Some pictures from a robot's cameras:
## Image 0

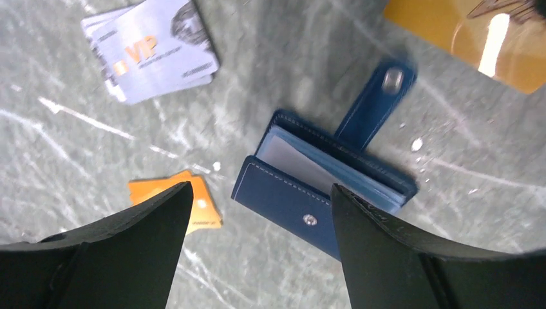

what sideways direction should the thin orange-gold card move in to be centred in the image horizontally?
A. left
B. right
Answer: A
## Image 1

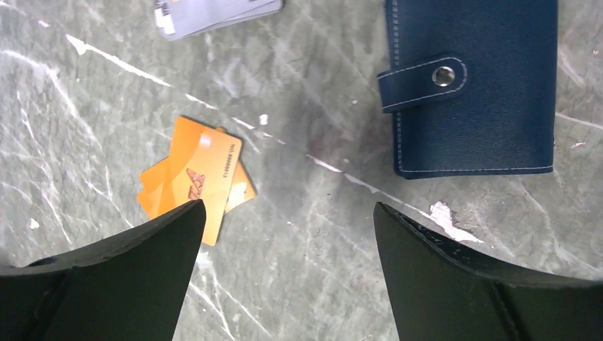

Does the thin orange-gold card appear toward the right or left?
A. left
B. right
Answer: A
